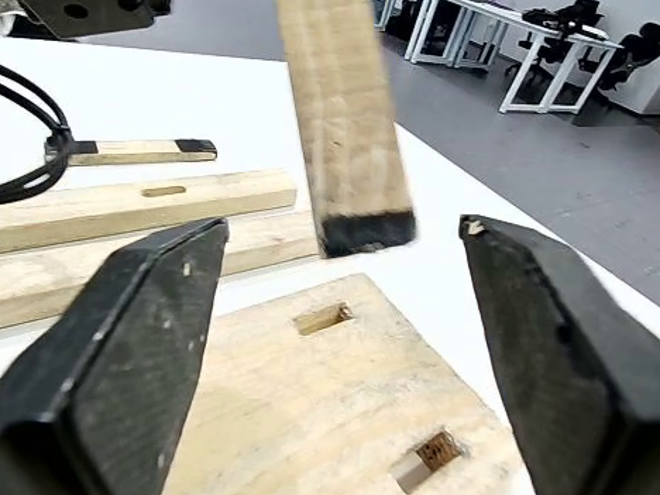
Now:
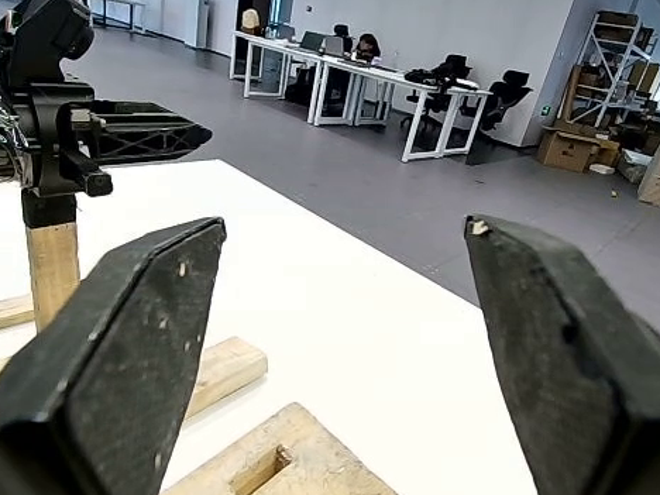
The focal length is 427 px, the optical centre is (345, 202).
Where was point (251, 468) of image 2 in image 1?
[315, 314]
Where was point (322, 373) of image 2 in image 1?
[391, 261]
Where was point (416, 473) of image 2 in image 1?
[473, 365]
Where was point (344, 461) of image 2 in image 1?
[404, 331]
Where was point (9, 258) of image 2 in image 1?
[120, 111]
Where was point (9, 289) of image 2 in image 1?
[118, 135]
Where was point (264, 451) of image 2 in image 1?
[328, 304]
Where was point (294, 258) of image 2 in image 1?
hidden
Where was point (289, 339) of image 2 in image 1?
hidden
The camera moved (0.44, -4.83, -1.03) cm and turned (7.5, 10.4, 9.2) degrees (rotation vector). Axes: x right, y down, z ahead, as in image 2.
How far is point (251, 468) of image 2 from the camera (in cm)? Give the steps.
Match in image 1: (315, 314)
Lens distortion: small
Without the rotation = (315, 314) rotated by (-7.5, -10.4, -9.2) degrees = (257, 390)
Disparity in y = 390 - 468 = -78 px
Pixels from centre = 390 - 202 = 188 px
Depth = (focal length * move down - pixels from centre * move ahead) / disparity = (427 * (-4.83) - 188 * (-1.03)) / (-78) = (-2062.41 - (-193.64)) / (-78) = -1868.77 / (-78) = 24.0 cm
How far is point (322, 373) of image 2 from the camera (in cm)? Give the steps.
Match in image 1: (391, 261)
Lens distortion: small
Without the rotation = (391, 261) rotated by (-7.5, -10.4, -9.2) degrees = (327, 317)
Disparity in y = 317 - 373 = -56 px
Pixels from centre = 317 - 202 = 115 px
Depth = (focal length * move down - pixels from centre * move ahead) / disparity = (427 * (-4.83) - 115 * (-1.03)) / (-56) = (-2062.41 - (-118.45)) / (-56) = -1943.96 / (-56) = 34.7 cm
